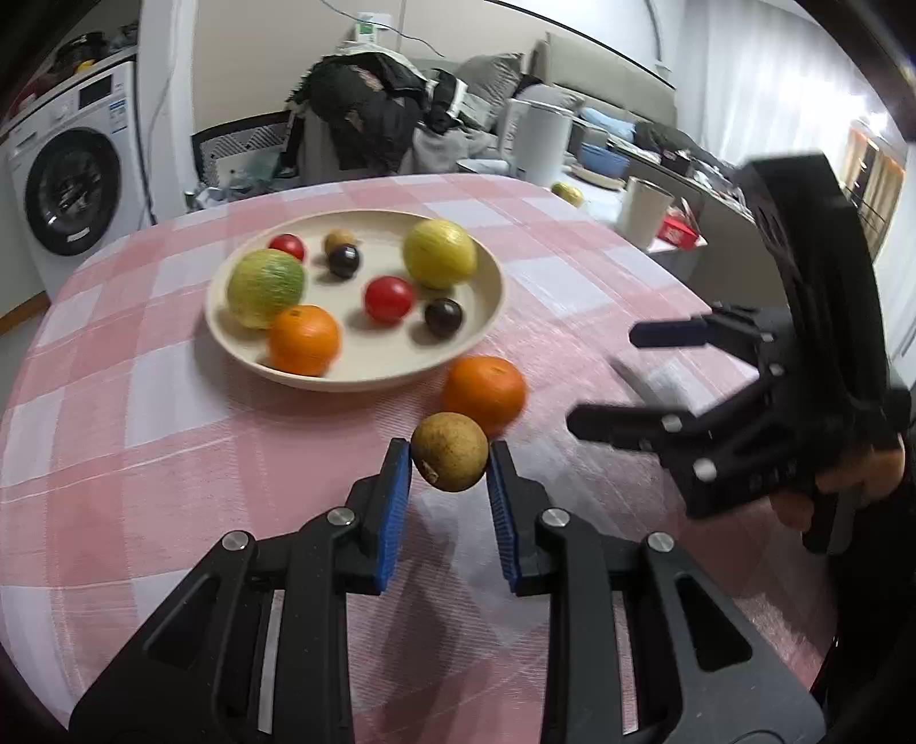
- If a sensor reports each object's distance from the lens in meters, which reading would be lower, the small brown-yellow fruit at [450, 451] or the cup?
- The small brown-yellow fruit.
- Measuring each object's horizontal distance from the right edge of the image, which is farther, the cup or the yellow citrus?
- The yellow citrus.
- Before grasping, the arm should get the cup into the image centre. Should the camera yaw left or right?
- Right.
